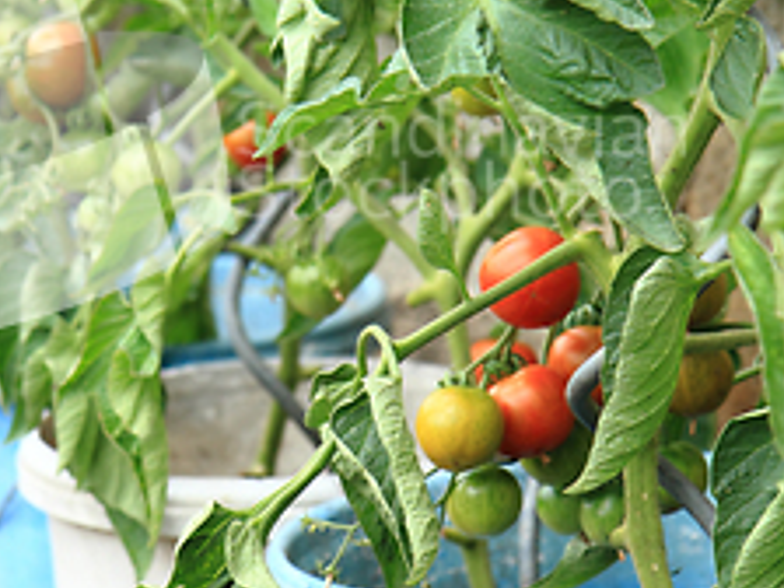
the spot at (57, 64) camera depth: 145 centimeters
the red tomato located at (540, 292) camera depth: 124 centimeters
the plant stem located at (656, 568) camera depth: 117 centimeters
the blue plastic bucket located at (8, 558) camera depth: 176 centimeters
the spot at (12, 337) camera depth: 148 centimeters
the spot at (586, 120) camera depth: 105 centimeters
